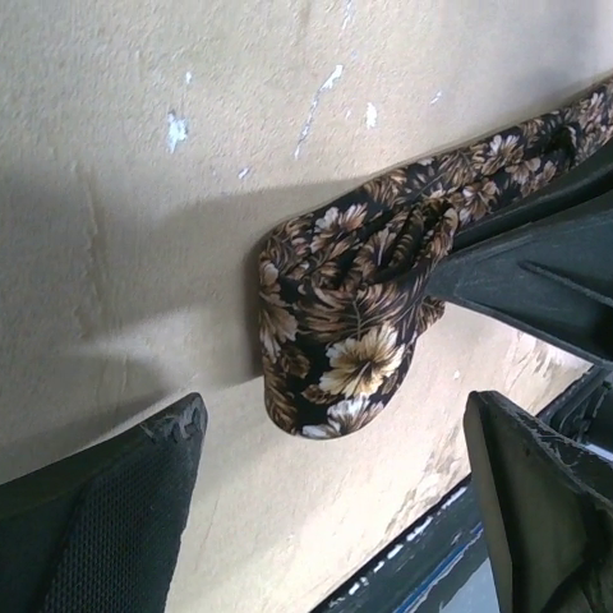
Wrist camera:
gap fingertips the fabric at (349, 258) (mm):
43
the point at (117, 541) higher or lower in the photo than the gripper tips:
lower
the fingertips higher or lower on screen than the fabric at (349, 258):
lower
